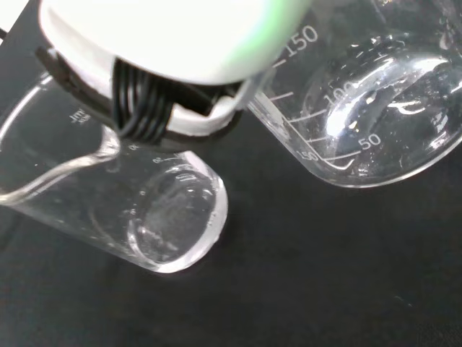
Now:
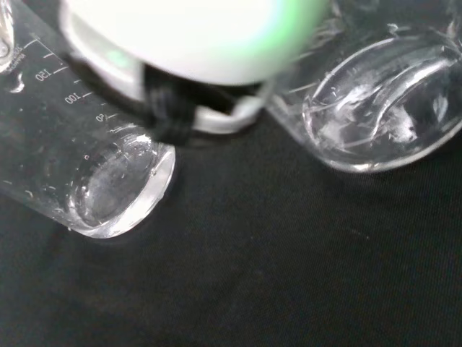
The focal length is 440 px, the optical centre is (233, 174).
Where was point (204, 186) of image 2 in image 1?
[258, 230]
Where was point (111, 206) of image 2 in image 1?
[174, 244]
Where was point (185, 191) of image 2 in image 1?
[240, 234]
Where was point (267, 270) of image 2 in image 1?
[325, 319]
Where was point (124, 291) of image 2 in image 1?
[189, 325]
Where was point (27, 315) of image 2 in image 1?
[95, 339]
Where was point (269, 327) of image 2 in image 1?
out of view
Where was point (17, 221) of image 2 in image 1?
[74, 245]
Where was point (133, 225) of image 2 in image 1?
[192, 262]
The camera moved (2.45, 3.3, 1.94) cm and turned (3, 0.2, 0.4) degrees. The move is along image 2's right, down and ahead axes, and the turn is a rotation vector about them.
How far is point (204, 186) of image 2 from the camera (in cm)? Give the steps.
In image 1: (258, 230)
Lens distortion: small
Without the rotation = (258, 230) rotated by (-3, -0.2, -0.4) degrees = (257, 253)
Disparity in y = 253 - 186 = 67 px
Pixels from centre = 253 - 174 = 79 px
Depth = (focal length * move down - pixels from centre * move ahead) / disparity = (440 * 3.3 - 79 * 1.94) / 67 = (1452 - 153.26) / 67 = 1298.74 / 67 = 19.4 cm
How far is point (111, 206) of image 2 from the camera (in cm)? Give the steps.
In image 1: (174, 244)
Lens distortion: small
Without the rotation = (174, 244) rotated by (-3, -0.2, -0.4) degrees = (172, 268)
Disparity in y = 268 - 206 = 62 px
Pixels from centre = 268 - 174 = 94 px
Depth = (focal length * move down - pixels from centre * move ahead) / disparity = (440 * 3.3 - 94 * 1.94) / 62 = (1452 - 182.36) / 62 = 1269.64 / 62 = 20.5 cm
